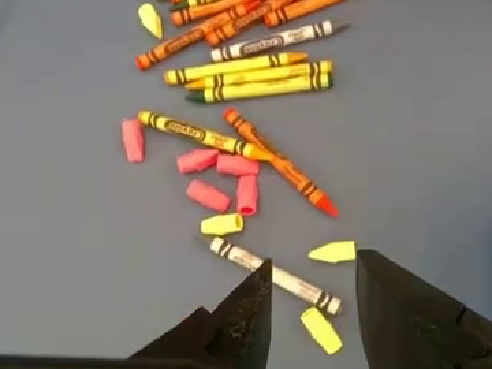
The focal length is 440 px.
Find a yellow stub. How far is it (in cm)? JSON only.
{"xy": [320, 328], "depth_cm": 22.9}
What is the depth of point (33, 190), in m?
0.280
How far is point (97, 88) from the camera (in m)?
0.296
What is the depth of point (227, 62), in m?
0.285
